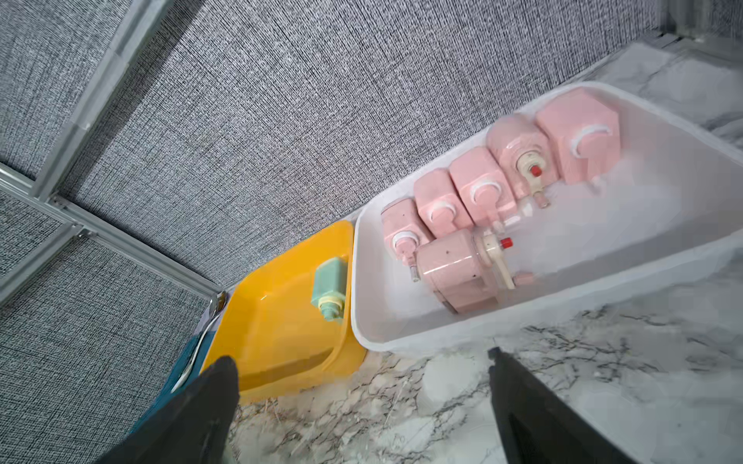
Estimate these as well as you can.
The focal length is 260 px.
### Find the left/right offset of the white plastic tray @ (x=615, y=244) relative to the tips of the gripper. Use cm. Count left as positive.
-25.2

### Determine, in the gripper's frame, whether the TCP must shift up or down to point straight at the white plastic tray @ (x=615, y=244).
down

